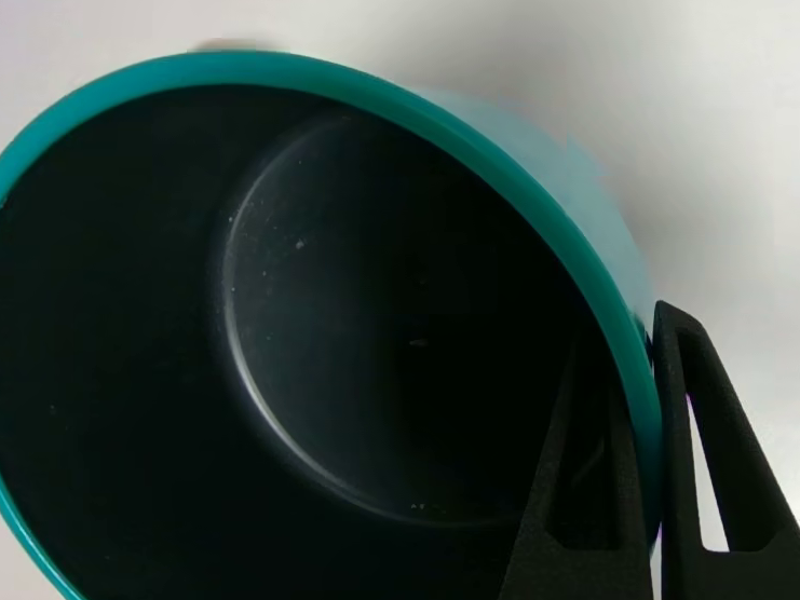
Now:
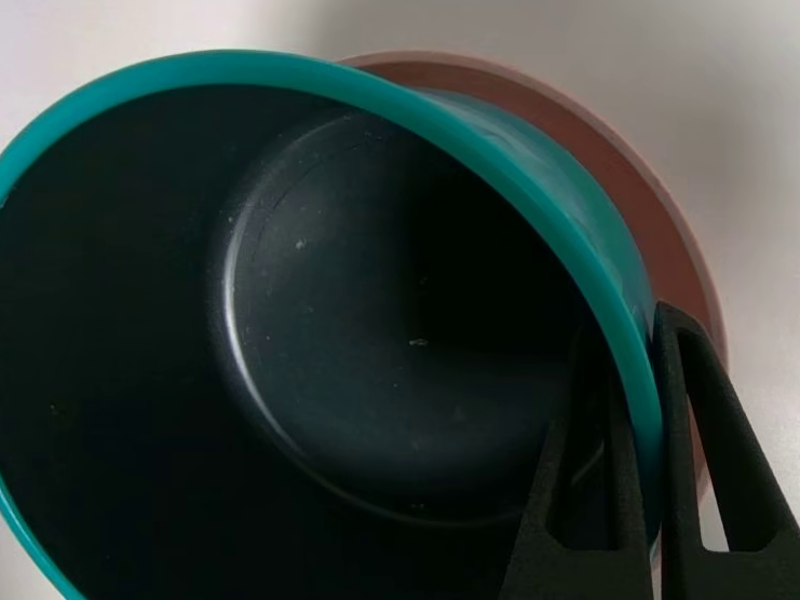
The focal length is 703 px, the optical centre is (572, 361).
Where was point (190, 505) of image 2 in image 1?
on the gripper
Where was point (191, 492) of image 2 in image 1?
on the gripper
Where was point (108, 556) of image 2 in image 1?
on the gripper
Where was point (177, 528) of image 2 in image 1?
on the gripper
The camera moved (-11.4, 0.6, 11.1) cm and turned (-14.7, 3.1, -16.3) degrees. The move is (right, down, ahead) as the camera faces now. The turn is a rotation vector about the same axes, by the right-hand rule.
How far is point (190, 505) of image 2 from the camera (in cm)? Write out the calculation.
Same point in image 1: it moves with the camera, so can't triangulate
Depth ≈ 11.8 cm
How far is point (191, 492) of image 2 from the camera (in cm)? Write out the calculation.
Same point in image 1: it moves with the camera, so can't triangulate
Depth ≈ 11.9 cm
